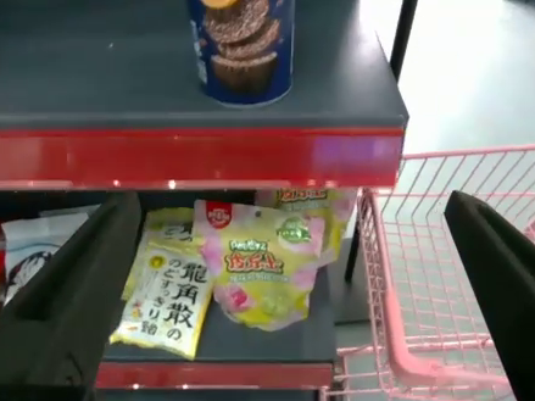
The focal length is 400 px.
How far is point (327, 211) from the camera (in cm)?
60.5
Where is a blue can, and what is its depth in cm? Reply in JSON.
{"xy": [241, 26], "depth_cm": 22.4}
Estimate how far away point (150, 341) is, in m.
0.581
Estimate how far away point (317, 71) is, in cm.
28.9
